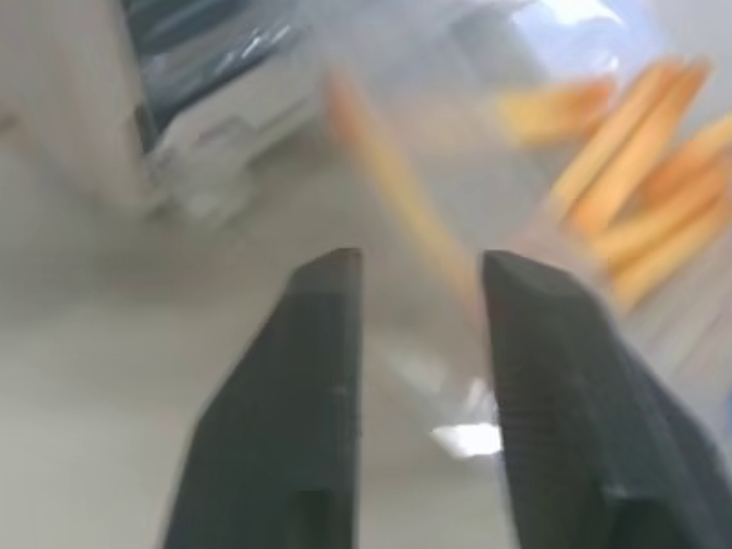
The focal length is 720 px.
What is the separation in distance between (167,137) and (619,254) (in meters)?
0.133

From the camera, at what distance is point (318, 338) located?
74mm

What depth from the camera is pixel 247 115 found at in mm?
204

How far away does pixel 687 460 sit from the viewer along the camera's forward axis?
0.063 m

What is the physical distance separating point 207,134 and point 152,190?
2.4 centimetres

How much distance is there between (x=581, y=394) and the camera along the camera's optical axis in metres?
0.066

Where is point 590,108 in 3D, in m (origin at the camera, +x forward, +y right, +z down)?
(0.233, 0.074, -0.055)

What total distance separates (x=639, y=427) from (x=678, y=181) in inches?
7.29

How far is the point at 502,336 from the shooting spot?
0.082 m

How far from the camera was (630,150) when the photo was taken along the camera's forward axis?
22.5 cm

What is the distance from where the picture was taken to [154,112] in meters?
0.182

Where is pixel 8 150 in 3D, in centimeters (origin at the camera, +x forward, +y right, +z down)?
(24.1, -12.1, -4.2)

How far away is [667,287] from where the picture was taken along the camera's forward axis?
219mm

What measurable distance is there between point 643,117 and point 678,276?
5.3cm

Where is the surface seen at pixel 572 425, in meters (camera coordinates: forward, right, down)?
(0.064, 0.018, 0.013)

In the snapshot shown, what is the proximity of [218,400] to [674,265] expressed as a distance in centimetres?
18.6

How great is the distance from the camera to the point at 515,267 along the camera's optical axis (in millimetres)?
86
